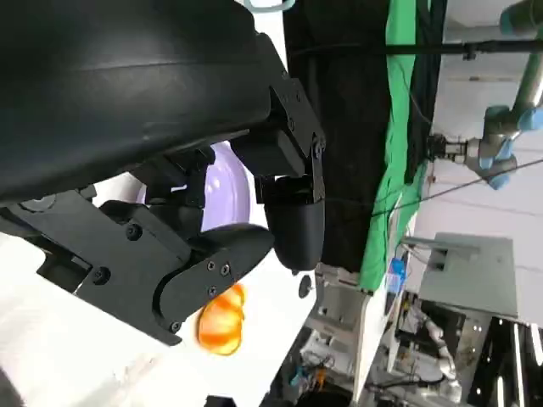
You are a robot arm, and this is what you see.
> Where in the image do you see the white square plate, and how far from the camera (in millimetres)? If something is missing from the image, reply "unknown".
unknown
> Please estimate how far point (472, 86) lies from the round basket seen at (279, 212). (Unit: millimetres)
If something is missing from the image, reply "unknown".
unknown
> Check whether the camera can see a plate. Yes or no?
yes
> Checking: how far is point (242, 214) from point (422, 85) (millimetres)?
916 millimetres
